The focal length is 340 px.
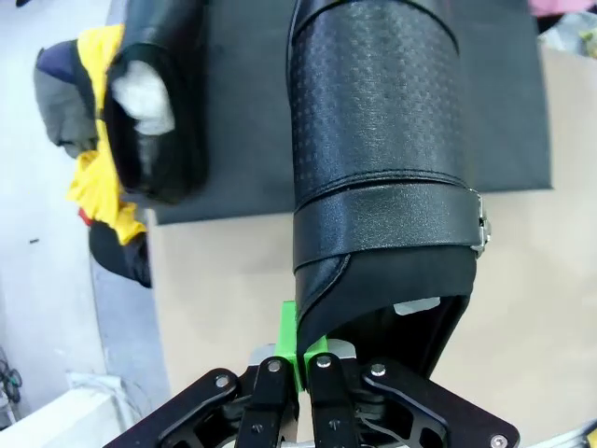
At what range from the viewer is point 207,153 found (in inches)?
12.54

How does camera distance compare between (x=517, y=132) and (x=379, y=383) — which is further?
(x=517, y=132)

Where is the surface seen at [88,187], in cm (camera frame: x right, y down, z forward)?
(-56.9, -11.6, 78.2)

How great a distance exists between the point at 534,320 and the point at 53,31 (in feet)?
8.45

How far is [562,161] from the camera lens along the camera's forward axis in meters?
0.35

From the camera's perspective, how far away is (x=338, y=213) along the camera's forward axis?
107mm

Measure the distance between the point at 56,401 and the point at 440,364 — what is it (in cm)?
171.7

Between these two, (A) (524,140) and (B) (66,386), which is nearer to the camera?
(A) (524,140)

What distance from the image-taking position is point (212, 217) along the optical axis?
1.100ft

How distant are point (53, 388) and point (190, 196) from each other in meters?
1.97

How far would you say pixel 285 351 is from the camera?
0.11 meters

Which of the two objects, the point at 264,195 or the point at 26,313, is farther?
the point at 26,313

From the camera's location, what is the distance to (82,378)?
138.9 cm

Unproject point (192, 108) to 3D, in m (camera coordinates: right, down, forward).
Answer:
(-0.093, -0.106, 0.272)

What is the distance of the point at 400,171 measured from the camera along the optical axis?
4.05 inches

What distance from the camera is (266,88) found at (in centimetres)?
29.7

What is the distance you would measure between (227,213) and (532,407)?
495 mm

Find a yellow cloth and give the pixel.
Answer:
(94, 176)

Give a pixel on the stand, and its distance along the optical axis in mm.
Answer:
(242, 103), 303 mm
